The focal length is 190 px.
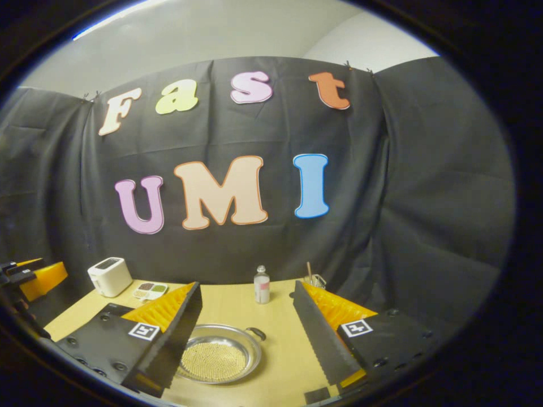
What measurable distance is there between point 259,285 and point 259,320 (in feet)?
0.52

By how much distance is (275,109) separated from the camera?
0.69 m

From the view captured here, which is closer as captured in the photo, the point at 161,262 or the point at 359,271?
the point at 161,262

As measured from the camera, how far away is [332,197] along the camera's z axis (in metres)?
0.78

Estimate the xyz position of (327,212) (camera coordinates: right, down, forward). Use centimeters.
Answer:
(25.3, 4.6, 79.1)

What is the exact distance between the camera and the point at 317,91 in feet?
2.30

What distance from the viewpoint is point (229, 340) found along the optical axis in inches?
15.68

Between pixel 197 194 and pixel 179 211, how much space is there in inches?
4.68

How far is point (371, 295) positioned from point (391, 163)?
0.77 metres

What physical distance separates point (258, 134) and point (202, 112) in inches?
10.85

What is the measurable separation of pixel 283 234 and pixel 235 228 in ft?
0.70

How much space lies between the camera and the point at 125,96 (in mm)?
541

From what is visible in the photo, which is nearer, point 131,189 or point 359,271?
point 131,189

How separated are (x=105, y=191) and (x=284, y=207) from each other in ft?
2.90

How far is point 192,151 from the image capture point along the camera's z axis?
672 millimetres

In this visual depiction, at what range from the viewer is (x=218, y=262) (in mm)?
758

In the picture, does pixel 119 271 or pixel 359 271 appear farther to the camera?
pixel 359 271

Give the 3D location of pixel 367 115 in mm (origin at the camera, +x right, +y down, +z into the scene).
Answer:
(505, -503, 725)

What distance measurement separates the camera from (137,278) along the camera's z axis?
706 mm

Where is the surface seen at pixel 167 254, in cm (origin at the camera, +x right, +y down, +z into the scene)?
(-47.9, 27.4, 71.5)

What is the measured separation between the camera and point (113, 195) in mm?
630
